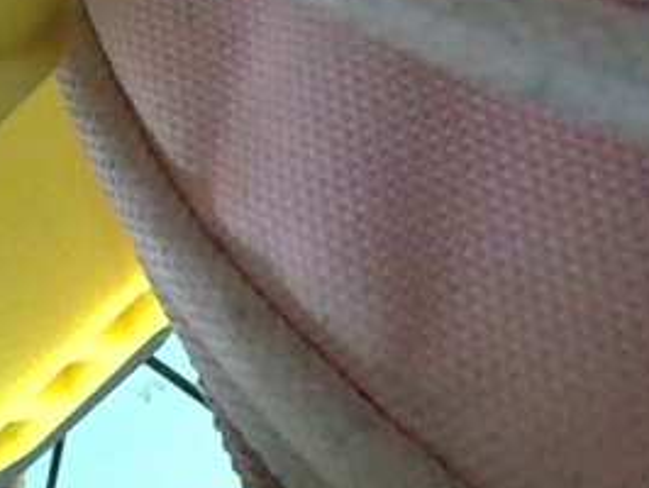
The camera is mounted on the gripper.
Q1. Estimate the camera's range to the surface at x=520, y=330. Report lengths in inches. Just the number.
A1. 2.6

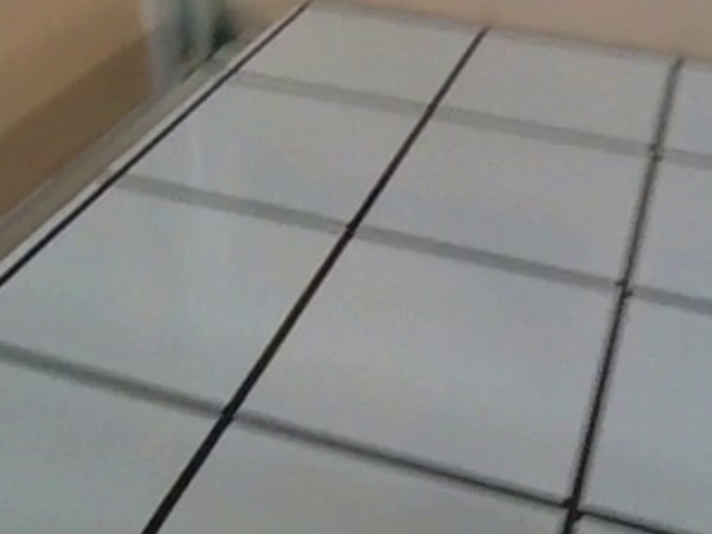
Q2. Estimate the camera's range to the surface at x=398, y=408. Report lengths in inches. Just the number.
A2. 10.7

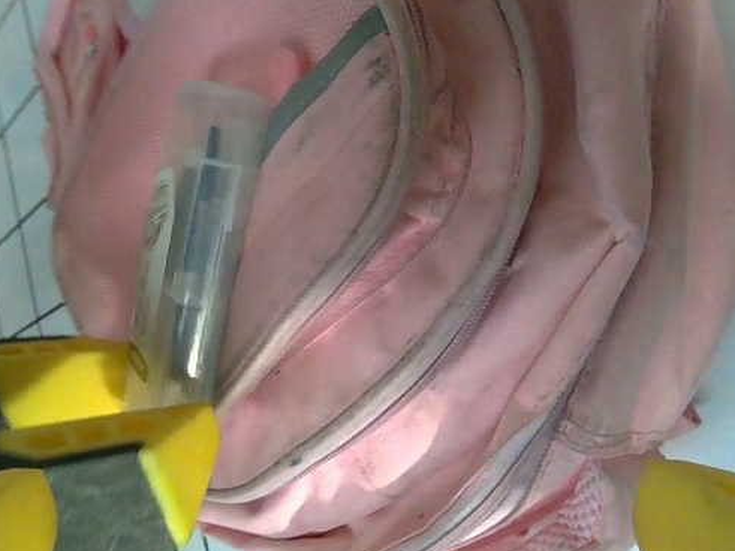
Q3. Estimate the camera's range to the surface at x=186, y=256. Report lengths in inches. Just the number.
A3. 7.2

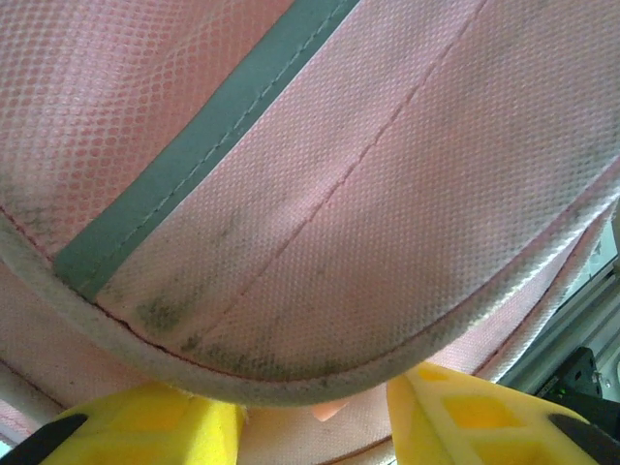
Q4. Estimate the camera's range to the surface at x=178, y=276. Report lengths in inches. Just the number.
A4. 2.8

